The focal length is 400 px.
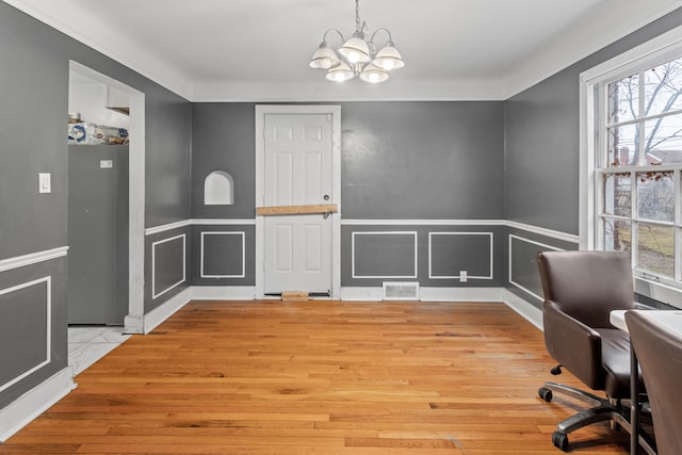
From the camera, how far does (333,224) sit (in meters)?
4.71

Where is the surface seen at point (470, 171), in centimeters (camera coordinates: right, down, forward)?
(149, -65, 463)

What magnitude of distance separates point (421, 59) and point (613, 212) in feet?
6.93

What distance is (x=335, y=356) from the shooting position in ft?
10.1

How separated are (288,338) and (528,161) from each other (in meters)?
2.89

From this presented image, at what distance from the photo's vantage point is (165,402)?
2396mm

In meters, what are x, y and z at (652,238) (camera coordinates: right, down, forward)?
(1.94, 0.07, 2.51)

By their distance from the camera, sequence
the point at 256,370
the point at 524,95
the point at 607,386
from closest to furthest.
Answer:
the point at 607,386 → the point at 256,370 → the point at 524,95

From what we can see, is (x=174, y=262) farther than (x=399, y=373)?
Yes

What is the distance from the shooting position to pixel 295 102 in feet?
15.3

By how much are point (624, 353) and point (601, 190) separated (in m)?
1.52

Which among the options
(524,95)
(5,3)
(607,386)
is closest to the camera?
(607,386)

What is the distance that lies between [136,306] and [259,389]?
1676 millimetres

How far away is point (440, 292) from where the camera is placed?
4691 mm

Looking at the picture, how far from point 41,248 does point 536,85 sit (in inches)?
165

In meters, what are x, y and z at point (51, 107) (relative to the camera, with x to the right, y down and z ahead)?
(-1.76, -0.73, 2.45)

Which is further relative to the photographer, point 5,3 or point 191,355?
point 191,355

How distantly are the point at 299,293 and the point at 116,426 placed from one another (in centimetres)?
267

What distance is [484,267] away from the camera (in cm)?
467

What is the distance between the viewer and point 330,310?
4.29 meters

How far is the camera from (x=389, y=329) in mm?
3680

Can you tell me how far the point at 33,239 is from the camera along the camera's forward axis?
7.52 feet
